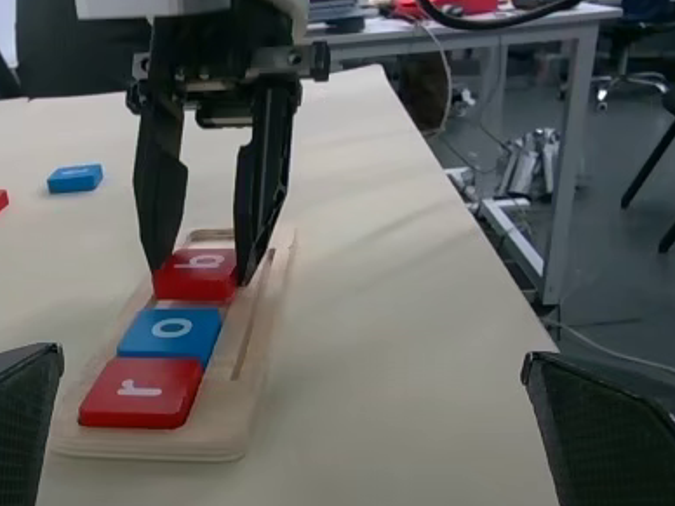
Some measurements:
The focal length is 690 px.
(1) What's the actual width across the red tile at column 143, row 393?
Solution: approximately 32mm
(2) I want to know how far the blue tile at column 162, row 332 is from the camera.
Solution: approximately 227mm
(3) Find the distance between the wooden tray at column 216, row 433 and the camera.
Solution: approximately 187mm
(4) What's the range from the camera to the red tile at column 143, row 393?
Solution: approximately 197mm
